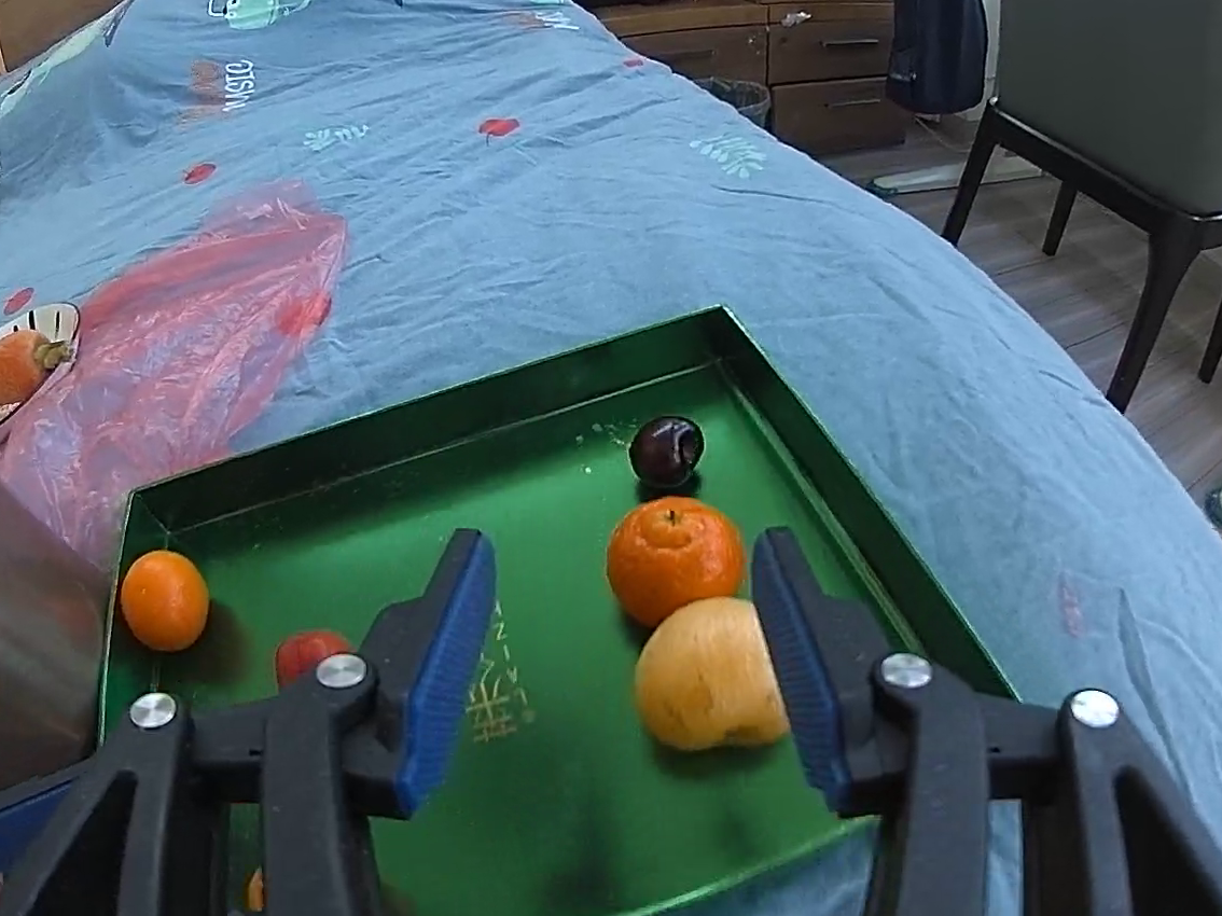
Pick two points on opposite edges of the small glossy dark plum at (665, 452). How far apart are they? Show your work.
Physical size ≈ 2.8 cm
Opposite edges: (629, 452), (702, 452)
Size in the image = 702 - 629 = 73 px
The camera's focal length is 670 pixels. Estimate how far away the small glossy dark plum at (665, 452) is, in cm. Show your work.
Distance = focal length × physical size / size in the image = 670 × 2.8 / 73 = 25.7 cm
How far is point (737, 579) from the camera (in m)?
0.203
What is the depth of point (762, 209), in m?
0.433
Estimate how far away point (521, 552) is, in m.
0.251
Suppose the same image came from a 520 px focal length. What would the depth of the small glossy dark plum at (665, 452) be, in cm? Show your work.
Distance = focal length × physical size / size in the image = 520 × 2.8 / 73 = 19.9 cm
